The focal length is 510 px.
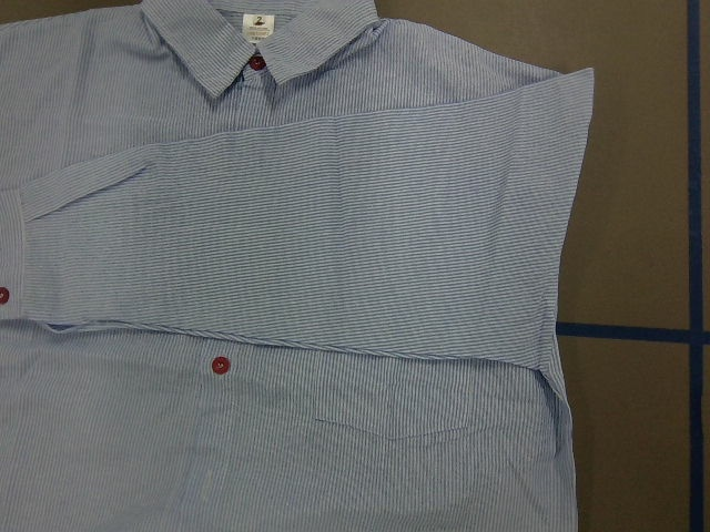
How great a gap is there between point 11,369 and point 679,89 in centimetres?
56.3

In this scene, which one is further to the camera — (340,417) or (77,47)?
(77,47)

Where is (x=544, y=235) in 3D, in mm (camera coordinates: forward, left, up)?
(374, -137, 21)

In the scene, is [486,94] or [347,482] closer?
[347,482]

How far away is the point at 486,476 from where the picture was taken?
1.205ft

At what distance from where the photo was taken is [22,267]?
394mm

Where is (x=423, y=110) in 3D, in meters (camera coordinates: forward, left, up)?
(0.405, -0.053, 0.122)

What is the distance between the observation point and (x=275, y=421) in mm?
377

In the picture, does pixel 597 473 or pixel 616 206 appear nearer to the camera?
pixel 597 473

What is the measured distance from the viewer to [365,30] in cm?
40.6

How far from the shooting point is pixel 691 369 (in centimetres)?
37.9

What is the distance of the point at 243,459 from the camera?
374mm

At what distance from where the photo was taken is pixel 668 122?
40.3 centimetres

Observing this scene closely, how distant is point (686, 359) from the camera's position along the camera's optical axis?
38.0 centimetres

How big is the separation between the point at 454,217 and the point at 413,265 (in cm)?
4.9

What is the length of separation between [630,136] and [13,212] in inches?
19.21

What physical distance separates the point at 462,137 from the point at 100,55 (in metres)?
0.300

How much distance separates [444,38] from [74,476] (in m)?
0.440

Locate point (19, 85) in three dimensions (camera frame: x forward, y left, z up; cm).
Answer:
(41.5, 27.4, 14.5)

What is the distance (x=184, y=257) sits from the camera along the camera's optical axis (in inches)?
15.47

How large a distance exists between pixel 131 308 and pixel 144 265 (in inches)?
1.34
